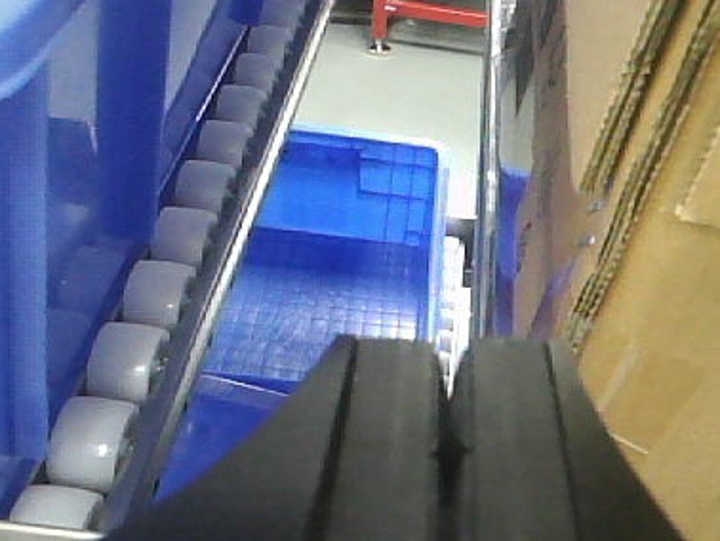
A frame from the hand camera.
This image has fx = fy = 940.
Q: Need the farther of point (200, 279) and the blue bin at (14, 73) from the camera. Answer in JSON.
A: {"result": "point (200, 279)"}
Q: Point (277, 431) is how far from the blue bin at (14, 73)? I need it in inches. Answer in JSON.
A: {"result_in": 4.7}
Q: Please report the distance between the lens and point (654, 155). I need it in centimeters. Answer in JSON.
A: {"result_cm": 19.5}
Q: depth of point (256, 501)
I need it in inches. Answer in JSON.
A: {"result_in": 3.1}
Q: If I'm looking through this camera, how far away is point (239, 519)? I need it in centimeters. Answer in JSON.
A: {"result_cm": 7.7}
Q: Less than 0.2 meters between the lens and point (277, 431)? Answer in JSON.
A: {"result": true}
